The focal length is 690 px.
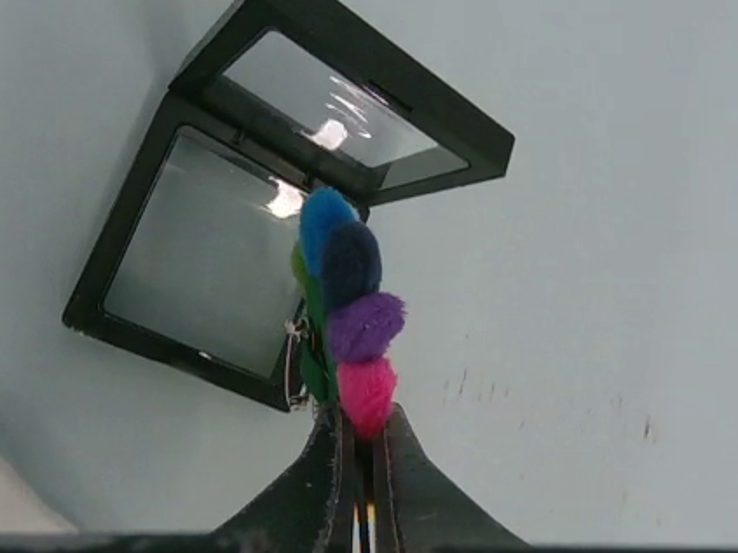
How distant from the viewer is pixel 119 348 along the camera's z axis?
182 mm

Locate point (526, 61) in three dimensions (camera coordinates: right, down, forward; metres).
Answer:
(0.058, -0.079, 0.261)

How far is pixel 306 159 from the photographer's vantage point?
20.1 centimetres

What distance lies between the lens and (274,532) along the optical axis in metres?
0.076

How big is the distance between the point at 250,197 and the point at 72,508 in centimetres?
9.7

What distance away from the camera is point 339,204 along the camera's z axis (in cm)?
12.8

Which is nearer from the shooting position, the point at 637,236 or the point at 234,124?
the point at 234,124

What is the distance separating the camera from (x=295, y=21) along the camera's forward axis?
0.137 meters

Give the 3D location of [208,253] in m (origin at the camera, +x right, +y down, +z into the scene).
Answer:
(-0.044, -0.006, 0.191)

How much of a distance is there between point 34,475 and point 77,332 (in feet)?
0.125

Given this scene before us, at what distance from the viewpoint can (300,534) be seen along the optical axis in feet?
0.249

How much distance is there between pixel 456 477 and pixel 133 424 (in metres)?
0.115

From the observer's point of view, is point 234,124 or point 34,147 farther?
point 234,124

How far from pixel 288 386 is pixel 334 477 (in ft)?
0.346

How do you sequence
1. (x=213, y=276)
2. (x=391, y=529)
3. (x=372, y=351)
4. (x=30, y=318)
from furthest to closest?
(x=213, y=276)
(x=30, y=318)
(x=372, y=351)
(x=391, y=529)

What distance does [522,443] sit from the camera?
0.256m

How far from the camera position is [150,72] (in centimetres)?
18.9

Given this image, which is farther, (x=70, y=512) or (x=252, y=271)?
(x=252, y=271)

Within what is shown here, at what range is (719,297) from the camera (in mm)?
322

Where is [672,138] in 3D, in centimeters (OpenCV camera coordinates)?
(13.4, -6.0, 30.6)

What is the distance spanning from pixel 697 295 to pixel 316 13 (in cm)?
24.6

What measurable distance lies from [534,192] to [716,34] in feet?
0.464

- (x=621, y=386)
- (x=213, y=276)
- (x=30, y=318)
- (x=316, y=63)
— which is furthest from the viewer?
(x=621, y=386)
